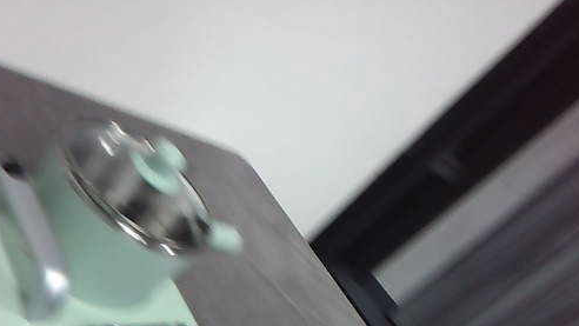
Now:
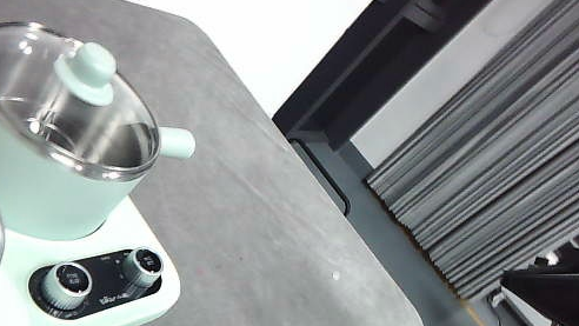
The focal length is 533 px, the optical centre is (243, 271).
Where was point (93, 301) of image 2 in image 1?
out of view
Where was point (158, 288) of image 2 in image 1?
out of view
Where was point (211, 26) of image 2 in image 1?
[255, 155]
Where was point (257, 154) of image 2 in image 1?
[290, 266]
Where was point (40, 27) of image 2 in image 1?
[119, 127]
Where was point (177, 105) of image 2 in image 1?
[220, 214]
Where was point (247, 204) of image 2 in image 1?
[279, 308]
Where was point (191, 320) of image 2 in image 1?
out of view
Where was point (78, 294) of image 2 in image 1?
out of view
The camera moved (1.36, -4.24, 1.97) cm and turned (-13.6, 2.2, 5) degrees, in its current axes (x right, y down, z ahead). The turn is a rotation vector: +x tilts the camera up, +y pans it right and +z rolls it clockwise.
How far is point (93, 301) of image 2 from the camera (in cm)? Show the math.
Match in image 1: out of view, so can't triangulate
Depth ≈ 43.5 cm
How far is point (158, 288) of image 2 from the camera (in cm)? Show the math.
Match in image 1: out of view, so can't triangulate
Depth ≈ 49.4 cm
